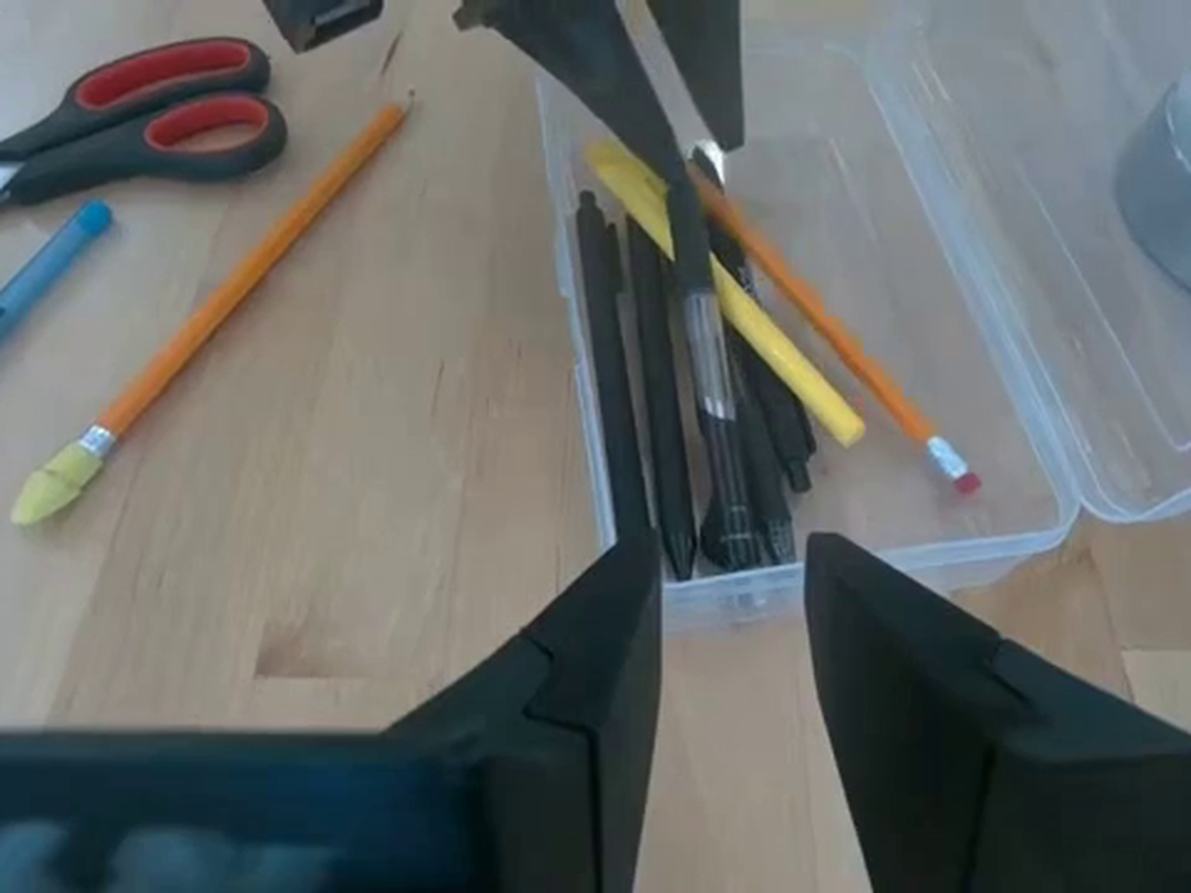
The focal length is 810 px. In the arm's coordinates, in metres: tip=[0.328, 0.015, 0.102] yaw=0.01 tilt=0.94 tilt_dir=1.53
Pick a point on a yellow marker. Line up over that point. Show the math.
Yellow marker: pixel (839, 420)
Where the gripper would land: (678, 765)
Gap right in the image: about 0.047 m
Gap up in the image: about 0.094 m
Image right, in the arm's axes = (cos(yaw), sin(yaw)) = (cos(0.01), sin(0.01)) = (1.000, 0.010)
Image up, in the arm's axes = (-sin(yaw), cos(yaw)) = (-0.010, 1.000)
Move = gap right * image right + gap up * image up = 0.047 * (1.000, 0.010) + 0.094 * (-0.010, 1.000) = (0.046, 0.094) m
Goal = tip + move = (0.328, 0.015) + (0.046, 0.094) = (0.374, 0.109) m
Length of the move = sqrt(0.046^2 + 0.094^2) = 0.105 m
Lined up already (within 0.02 m)? 0.105 >= 0.02, so no
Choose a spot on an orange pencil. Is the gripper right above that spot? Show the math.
Orange pencil: pixel (60, 479)
Where the gripper would land: (678, 765)
Gap right in the image: about -0.170 m
Gap up in the image: about 0.068 m
Image right, in the arm's axes = (cos(yaw), sin(yaw)) = (cos(0.01), sin(0.01)) = (1.000, 0.010)
Image up, in the arm's axes = (-sin(yaw), cos(yaw)) = (-0.010, 1.000)
Move = gap right * image right + gap up * image up = -0.170 * (1.000, 0.010) + 0.068 * (-0.010, 1.000) = (-0.171, 0.066) m
Goal = tip + move = (0.328, 0.015) + (-0.171, 0.066) = (0.157, 0.081) m
Length of the move = sqrt((-0.171)^2 + 0.066^2) = 0.183 m
Lined up (within 0.02 m)? 0.183 >= 0.02, so no
